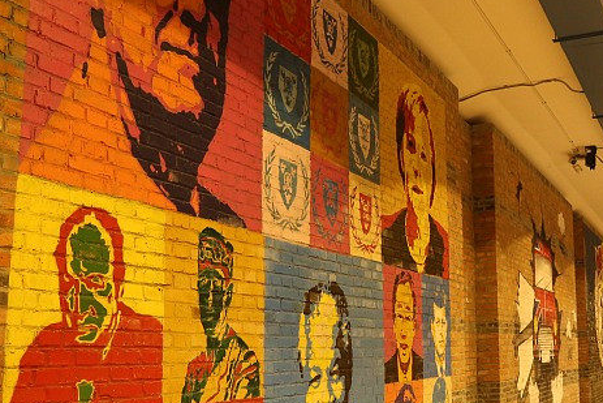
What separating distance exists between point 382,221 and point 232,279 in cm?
194

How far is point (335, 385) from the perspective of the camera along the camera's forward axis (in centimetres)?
474

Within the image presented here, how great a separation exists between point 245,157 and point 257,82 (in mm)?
446

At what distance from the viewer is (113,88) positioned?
3211 mm

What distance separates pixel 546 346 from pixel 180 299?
7966 millimetres

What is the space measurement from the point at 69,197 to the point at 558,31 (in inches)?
171

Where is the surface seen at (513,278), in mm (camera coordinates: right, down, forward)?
(2519, 911, 8885)

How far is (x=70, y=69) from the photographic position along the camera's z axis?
3.02 metres

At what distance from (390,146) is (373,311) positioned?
1271 mm

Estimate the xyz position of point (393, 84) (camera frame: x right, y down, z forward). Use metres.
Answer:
(0.72, -0.91, 5.93)

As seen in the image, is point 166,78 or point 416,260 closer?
point 166,78

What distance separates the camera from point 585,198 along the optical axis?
13.1m

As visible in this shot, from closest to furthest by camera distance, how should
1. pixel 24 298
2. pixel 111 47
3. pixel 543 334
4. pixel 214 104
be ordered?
pixel 24 298, pixel 111 47, pixel 214 104, pixel 543 334

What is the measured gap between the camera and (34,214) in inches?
110

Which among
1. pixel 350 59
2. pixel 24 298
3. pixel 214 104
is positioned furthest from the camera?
pixel 350 59

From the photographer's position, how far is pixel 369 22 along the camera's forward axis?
18.4 ft

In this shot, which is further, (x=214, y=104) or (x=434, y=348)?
(x=434, y=348)

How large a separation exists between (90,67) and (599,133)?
25.1ft

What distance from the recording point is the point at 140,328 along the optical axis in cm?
321

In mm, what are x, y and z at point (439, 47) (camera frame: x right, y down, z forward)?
(1199, -1329, 6588)

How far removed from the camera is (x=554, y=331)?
10.9 meters

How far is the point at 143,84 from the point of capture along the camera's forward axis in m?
3.38

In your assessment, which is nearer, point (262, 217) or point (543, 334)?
point (262, 217)
